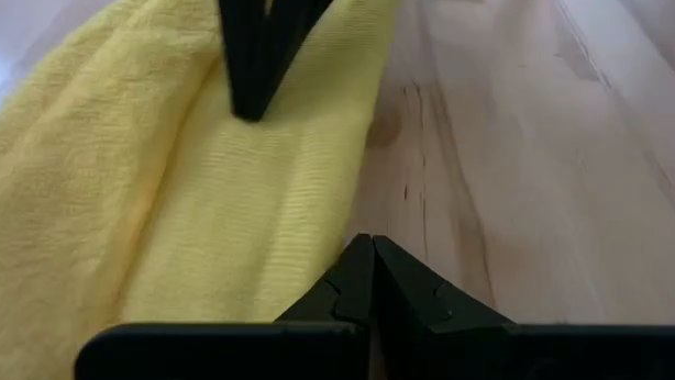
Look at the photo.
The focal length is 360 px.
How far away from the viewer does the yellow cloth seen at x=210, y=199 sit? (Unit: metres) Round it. 0.11 metres
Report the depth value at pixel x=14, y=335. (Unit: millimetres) 88 millimetres
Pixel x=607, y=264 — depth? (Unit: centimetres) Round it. 11 centimetres
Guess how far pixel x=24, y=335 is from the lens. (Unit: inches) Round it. 3 inches
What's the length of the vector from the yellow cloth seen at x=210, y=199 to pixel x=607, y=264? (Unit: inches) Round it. 5 inches
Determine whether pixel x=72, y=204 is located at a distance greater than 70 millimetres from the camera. Yep
